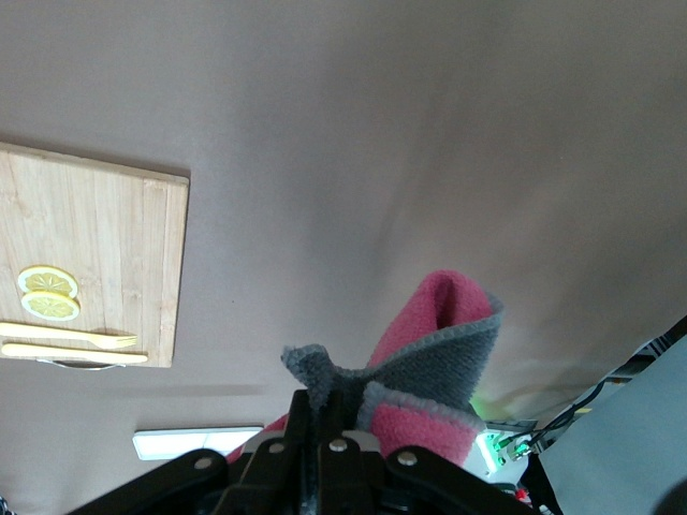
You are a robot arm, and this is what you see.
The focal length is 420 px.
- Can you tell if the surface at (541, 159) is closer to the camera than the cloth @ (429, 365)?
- nope
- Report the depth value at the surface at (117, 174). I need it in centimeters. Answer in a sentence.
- The z-distance from the camera to the surface at (117, 174) is 40.4 centimeters.
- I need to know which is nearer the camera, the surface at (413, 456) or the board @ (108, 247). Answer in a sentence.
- Looking at the surface at (413, 456) and the board @ (108, 247), the camera sits closer to the surface at (413, 456).
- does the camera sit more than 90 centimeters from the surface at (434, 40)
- nope
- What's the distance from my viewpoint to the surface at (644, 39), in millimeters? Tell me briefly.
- The depth of the surface at (644, 39) is 393 millimeters.
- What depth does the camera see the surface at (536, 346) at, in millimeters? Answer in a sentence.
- The surface at (536, 346) has a depth from the camera of 752 millimeters.
